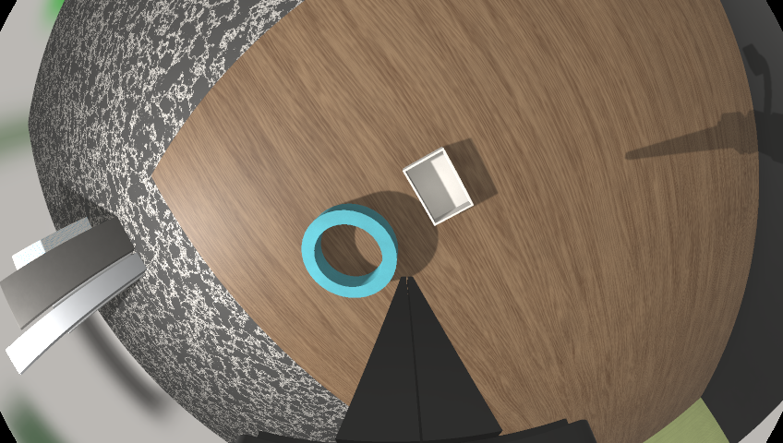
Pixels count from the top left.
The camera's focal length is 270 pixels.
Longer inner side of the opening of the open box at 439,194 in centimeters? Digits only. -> 6
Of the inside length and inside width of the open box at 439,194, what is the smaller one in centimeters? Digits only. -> 4
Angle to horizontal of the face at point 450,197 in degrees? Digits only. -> 0
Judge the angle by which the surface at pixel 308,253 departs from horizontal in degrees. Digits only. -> 0
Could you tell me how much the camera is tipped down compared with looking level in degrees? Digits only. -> 70
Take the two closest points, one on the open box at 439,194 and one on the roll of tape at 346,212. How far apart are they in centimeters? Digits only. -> 4
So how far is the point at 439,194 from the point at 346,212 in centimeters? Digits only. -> 10
